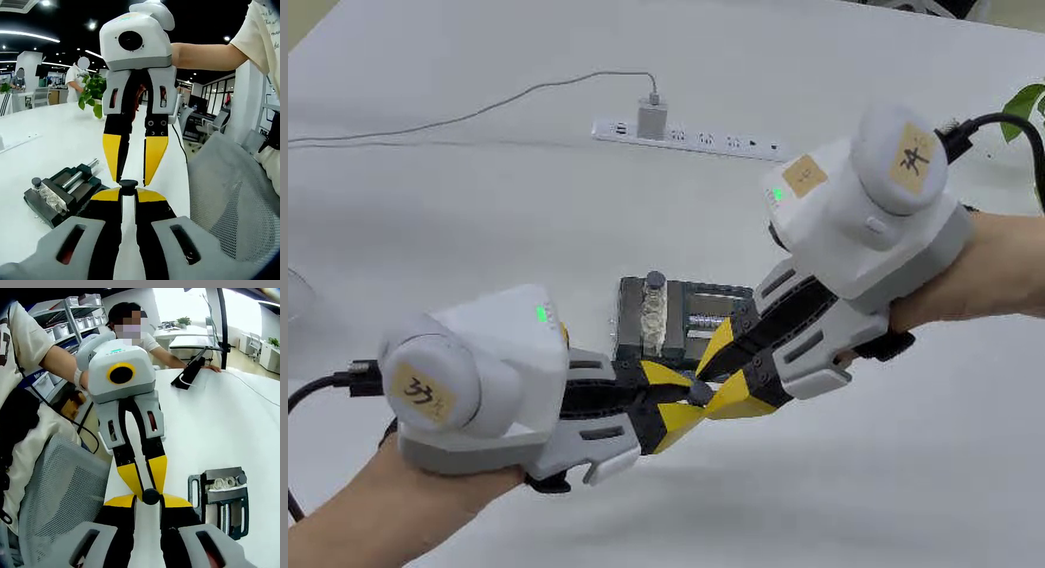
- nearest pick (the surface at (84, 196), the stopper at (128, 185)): The stopper at (128, 185).
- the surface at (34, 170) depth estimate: 225 millimeters.
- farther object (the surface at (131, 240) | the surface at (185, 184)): The surface at (185, 184).
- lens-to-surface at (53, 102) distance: 3559 millimeters.
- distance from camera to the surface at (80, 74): 1181 millimeters.
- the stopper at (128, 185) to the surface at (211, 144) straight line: 354 millimeters.
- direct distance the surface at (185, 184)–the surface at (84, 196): 267 millimeters.
